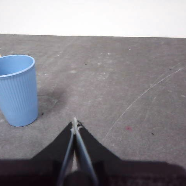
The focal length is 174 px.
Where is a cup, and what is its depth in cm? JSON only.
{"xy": [14, 91], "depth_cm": 26.3}
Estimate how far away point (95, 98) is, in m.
0.367
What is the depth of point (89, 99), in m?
0.365
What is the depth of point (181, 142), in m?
0.258
